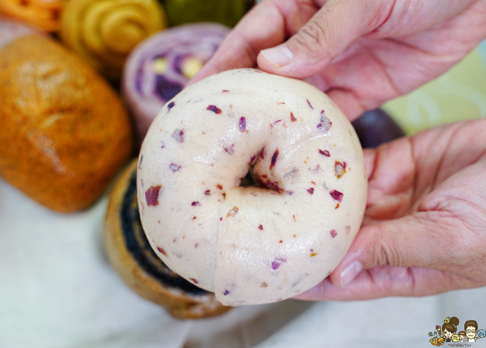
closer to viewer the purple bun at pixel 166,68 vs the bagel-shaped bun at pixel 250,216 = bagel-shaped bun
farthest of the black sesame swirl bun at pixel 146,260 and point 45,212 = point 45,212
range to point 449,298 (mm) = 284
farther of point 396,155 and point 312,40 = point 396,155
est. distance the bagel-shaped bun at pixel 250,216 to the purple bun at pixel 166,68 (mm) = 178
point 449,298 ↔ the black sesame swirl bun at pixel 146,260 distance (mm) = 171
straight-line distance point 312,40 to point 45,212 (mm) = 204
